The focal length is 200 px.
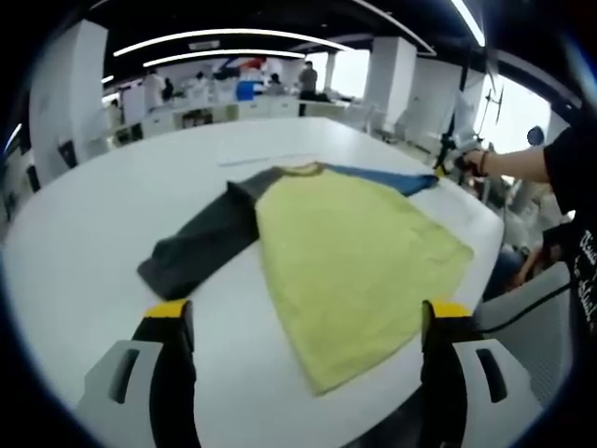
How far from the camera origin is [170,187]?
37.4 centimetres

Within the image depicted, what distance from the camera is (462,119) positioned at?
0.612 m

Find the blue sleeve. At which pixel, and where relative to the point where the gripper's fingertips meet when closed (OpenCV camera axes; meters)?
(382, 177), offset (0.209, -0.162, 0.370)

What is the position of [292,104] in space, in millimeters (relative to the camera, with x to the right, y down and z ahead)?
(-174, -1496, 2260)

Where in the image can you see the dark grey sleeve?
(201, 245)

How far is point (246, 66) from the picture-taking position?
4718 mm

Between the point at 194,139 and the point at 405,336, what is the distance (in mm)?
873

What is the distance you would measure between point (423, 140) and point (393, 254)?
5.060 metres

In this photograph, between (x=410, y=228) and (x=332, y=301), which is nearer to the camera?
(x=332, y=301)

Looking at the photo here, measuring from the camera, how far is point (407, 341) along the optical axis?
17.4 cm

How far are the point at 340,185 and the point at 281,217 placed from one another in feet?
0.576

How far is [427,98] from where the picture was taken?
3518 millimetres

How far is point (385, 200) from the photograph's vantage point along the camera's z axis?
39.9cm

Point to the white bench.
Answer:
(84,252)

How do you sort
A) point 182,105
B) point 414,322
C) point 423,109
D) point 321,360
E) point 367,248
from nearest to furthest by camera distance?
point 321,360 < point 414,322 < point 367,248 < point 182,105 < point 423,109

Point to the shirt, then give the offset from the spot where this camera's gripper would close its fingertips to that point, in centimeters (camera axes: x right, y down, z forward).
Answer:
(359, 261), offset (7.7, 0.9, 14.1)

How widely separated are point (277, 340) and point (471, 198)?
736 mm

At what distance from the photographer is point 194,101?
1.686m

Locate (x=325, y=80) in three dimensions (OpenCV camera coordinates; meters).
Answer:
(0.608, -4.383, 5.136)

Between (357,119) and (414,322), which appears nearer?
(414,322)

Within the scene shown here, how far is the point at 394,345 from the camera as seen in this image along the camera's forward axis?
169mm
